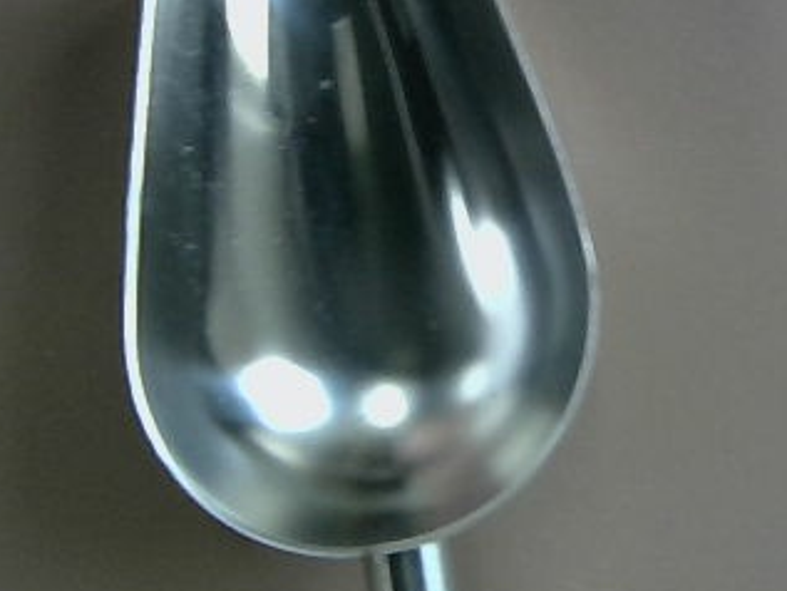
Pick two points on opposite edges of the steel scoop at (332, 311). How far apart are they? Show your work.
True size ≈ 9.7 cm
Endpoints: (127, 306), (591, 319)
Size in the image = sqrt((591 - 127)^2 + (319 - 306)^2) = 464 px
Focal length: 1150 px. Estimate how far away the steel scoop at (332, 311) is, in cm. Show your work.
Depth = focal length * true size / size in the image = 1150 * 9.7 / 464 = 24.0 cm
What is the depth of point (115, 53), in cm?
27.0
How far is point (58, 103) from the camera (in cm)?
27.0
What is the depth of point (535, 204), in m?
0.246
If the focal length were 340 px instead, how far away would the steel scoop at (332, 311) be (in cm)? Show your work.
Depth = focal length * true size / size in the image = 340 * 9.7 / 464 = 7.1 cm
